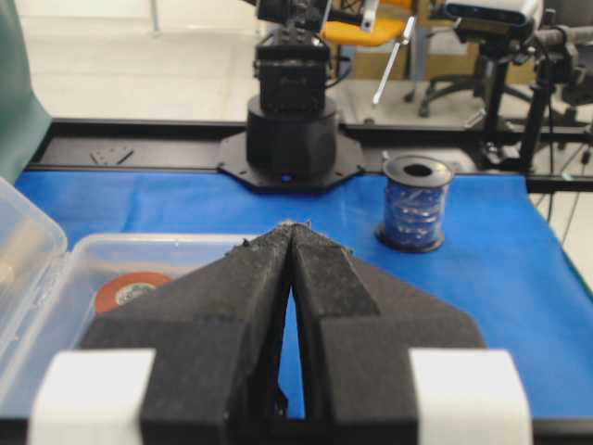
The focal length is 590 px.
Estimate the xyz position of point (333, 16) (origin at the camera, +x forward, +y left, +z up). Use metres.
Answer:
(0.657, -0.053, 0.226)

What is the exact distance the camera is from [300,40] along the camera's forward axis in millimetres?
667

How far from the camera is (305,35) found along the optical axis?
671 mm

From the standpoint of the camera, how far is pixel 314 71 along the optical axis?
66.8cm

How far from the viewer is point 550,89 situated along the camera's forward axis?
749 mm

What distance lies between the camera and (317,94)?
2.258ft

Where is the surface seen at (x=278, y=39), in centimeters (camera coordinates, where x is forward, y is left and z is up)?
(67.0, 0.9, 20.4)

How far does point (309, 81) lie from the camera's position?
67.4 cm

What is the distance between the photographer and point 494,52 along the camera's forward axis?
26.62 inches

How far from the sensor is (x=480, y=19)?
2.076 ft

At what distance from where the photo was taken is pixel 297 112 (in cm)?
70.0
